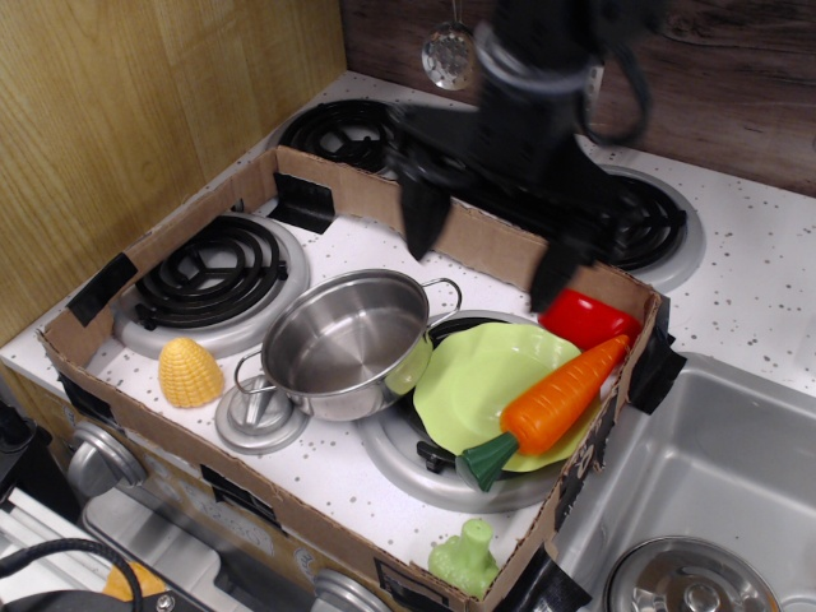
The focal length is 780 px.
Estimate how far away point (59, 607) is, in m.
0.27
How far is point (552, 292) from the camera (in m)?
0.31
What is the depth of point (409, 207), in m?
0.32
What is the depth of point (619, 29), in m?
0.23
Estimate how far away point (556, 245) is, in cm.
29.1
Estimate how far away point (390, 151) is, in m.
0.32
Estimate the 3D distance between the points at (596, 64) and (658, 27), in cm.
2.2
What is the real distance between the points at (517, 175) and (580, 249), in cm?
3.7
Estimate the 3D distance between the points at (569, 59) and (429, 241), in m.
0.12
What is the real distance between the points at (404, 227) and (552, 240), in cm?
6.8
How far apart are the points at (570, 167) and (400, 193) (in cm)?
6.9
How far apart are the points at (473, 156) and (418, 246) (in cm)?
6.1
